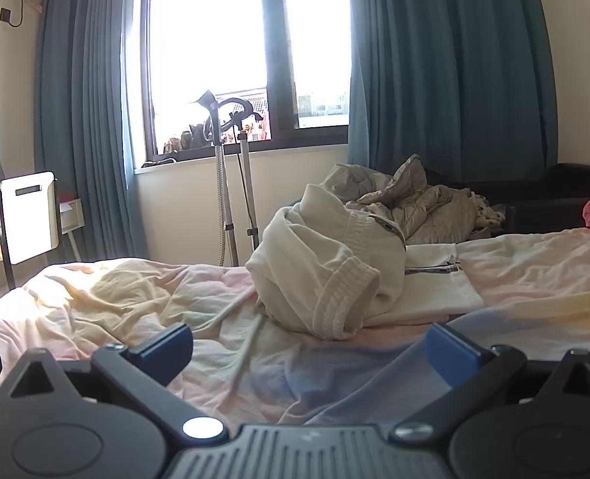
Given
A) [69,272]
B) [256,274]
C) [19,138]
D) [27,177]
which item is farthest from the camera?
[19,138]

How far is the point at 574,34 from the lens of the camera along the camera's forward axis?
3.836ft

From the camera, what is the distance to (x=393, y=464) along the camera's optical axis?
0.05m

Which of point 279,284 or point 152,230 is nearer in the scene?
point 279,284

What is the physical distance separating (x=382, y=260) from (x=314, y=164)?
130.1cm

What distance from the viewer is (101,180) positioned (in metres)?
1.75

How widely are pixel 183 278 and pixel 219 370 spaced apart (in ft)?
0.89

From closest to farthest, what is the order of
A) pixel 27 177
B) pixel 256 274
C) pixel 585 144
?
1. pixel 256 274
2. pixel 27 177
3. pixel 585 144

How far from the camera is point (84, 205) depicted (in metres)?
1.78

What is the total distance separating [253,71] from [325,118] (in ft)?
1.62

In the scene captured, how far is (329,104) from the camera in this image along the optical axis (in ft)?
6.05

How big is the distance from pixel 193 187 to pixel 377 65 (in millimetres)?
1114

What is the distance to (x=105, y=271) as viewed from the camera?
2.052 ft

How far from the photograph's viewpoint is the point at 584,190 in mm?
1251

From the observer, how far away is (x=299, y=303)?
1.370 ft

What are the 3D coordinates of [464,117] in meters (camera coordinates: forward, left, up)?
(1.597, -0.853, 0.622)

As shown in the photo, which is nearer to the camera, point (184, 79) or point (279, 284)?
point (279, 284)

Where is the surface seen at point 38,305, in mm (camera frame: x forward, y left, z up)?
(514, 461, -117)

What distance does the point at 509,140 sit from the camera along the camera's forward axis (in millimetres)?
1617

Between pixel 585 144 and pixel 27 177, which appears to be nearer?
pixel 27 177

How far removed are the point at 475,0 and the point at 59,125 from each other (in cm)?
242.8

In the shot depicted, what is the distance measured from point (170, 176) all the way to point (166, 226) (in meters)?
0.27

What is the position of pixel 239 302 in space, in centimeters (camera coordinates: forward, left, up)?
(52.7, 8.3, -9.3)
